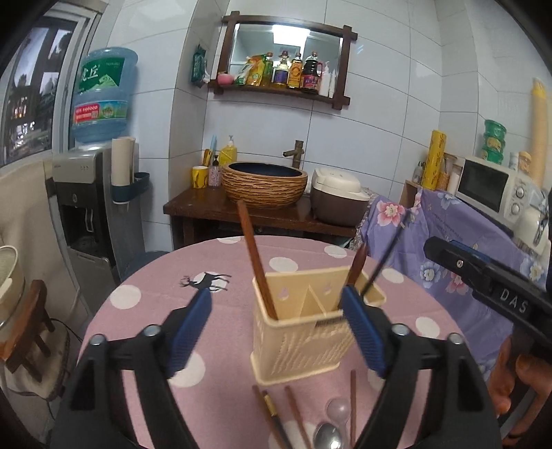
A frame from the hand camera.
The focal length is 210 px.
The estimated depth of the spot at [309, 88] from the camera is 866 mm.
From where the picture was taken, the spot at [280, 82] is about 880 mm away.
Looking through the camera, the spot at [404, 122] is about 1014 mm away.
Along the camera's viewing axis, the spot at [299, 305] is 258 mm out.
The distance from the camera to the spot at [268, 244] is 603 mm.
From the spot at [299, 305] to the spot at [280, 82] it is 1051 mm.
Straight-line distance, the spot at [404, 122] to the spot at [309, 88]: 652 mm.
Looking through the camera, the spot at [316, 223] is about 802 mm away.
